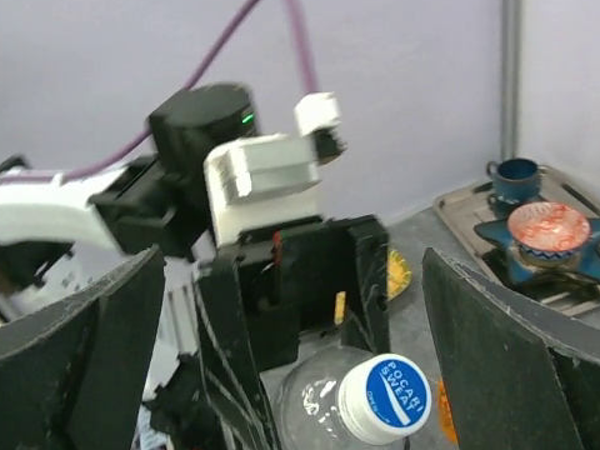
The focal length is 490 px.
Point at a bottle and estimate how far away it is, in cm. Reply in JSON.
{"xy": [348, 404], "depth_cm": 19.0}
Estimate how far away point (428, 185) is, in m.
1.04
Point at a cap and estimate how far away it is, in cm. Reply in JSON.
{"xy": [384, 394], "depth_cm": 18.3}
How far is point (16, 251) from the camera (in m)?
0.49
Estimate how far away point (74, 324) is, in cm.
9.0
